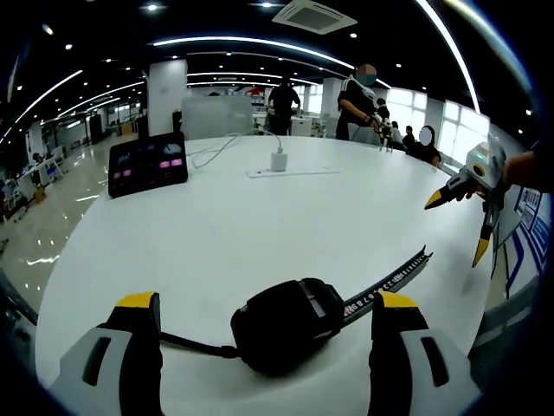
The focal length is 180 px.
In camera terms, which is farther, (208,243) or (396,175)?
(396,175)

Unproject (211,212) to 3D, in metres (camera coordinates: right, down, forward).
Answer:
(-0.114, 0.003, 0.330)

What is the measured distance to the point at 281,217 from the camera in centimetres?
33.5

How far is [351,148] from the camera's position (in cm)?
102.6

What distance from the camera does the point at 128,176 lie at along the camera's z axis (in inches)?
14.14

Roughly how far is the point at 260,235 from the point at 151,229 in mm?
195

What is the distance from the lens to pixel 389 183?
56.4 centimetres

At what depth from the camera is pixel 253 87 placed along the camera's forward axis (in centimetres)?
509.0

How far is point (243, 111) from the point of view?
1.02 meters

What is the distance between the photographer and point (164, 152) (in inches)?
15.83

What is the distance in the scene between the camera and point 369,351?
0.13 m

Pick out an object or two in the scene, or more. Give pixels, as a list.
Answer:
- thin black cord (191, 345)

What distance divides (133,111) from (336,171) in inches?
212.74

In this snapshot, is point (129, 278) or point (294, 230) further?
point (294, 230)

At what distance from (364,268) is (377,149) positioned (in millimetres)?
1324

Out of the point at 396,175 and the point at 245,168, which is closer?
the point at 245,168

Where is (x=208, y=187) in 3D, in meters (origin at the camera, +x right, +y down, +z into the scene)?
(-0.154, -0.056, 0.417)

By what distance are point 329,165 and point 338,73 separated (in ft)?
17.75
